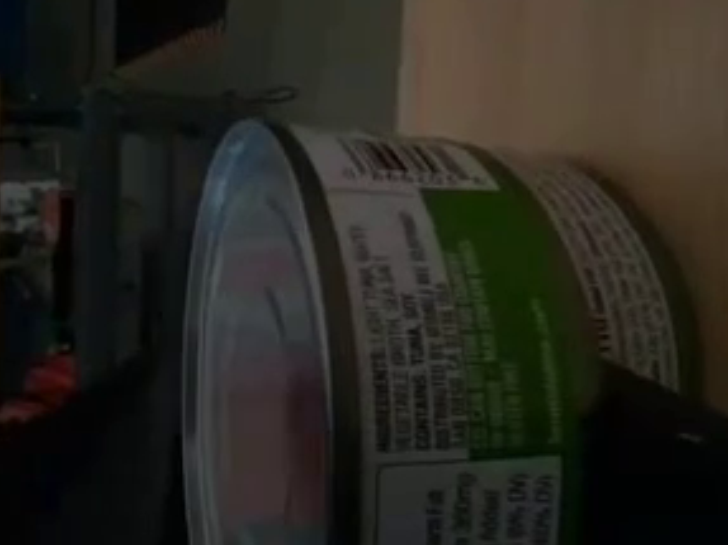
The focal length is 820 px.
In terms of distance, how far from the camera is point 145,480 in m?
0.089

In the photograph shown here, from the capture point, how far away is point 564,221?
121mm

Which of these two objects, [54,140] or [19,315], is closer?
[54,140]

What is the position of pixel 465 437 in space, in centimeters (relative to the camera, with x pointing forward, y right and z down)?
(9.2, 1.1, 1.8)

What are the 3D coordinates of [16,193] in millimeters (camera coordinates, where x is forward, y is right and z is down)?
(3179, -1389, -314)

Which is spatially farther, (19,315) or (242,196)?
(19,315)

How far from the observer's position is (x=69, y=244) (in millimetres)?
3197

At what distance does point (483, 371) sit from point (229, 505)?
45mm

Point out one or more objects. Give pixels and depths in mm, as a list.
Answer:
- green-labelled tin (419, 416): 91 mm

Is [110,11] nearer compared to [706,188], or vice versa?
[706,188]

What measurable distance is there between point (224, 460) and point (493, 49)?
0.107 metres

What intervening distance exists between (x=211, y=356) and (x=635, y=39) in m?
0.091

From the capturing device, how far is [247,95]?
2443 millimetres

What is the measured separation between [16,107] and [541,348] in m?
2.866

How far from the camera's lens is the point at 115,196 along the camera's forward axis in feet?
9.494

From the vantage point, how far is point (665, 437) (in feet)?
0.274

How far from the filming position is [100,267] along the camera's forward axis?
2.904 meters

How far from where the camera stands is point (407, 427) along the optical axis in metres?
0.091
